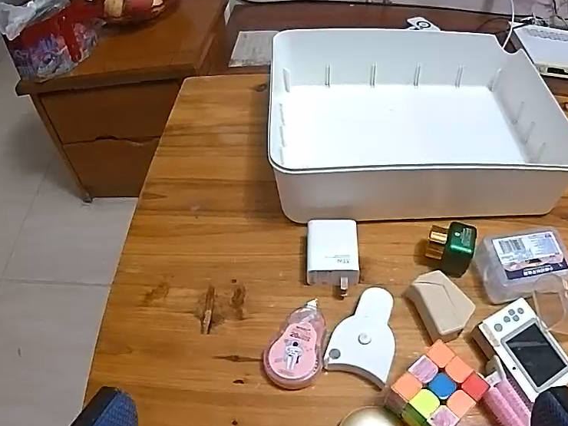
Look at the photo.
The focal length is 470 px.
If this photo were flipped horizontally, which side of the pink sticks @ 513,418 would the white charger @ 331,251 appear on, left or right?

right

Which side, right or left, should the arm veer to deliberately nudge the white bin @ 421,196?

right

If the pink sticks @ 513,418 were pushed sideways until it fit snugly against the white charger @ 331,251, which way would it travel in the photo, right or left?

left

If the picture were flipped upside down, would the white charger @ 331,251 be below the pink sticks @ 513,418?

yes

